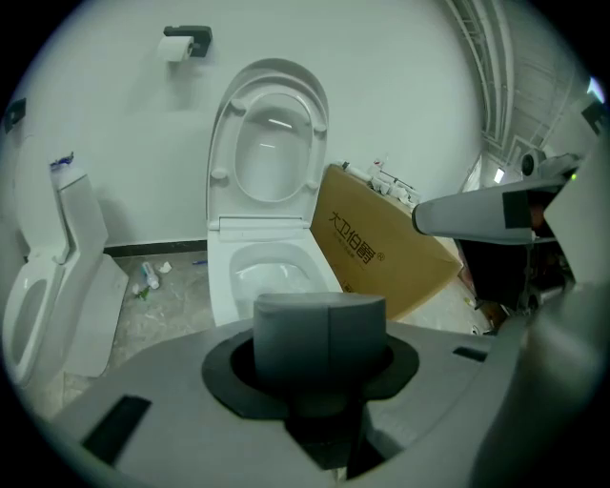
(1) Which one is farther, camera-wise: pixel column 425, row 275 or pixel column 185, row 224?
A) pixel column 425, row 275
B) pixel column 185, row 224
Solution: B
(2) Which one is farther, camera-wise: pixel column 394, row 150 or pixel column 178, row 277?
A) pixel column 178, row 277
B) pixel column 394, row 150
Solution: B
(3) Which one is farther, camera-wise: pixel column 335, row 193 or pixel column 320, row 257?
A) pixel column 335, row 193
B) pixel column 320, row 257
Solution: A
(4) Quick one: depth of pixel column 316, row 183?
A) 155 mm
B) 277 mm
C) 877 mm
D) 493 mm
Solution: D
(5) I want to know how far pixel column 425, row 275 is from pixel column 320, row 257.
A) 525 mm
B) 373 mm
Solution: B
